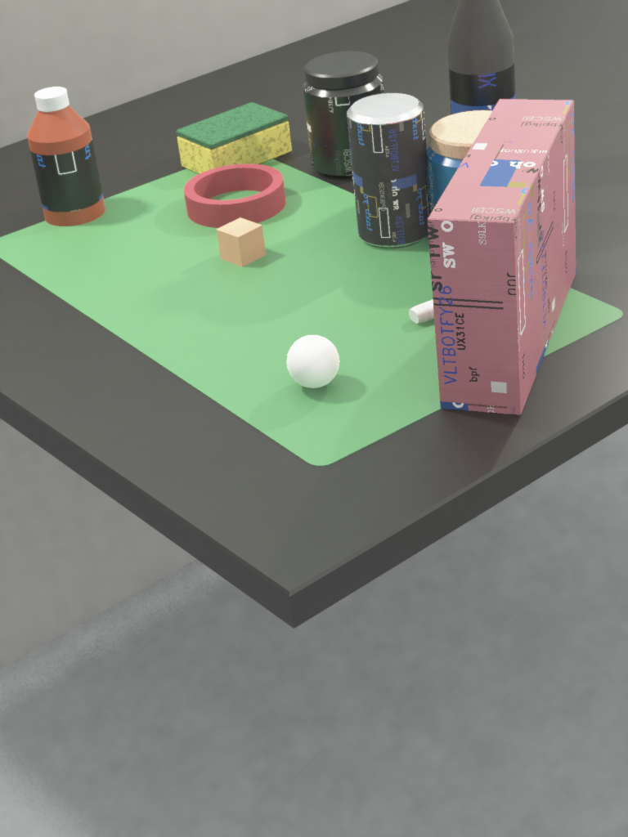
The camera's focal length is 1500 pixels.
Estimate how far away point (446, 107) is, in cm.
160.5
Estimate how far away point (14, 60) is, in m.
1.651
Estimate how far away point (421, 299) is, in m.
1.237
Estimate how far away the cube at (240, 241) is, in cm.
140.4
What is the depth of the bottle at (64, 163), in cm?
139.4
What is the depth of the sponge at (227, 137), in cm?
152.7
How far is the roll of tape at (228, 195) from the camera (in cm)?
140.9
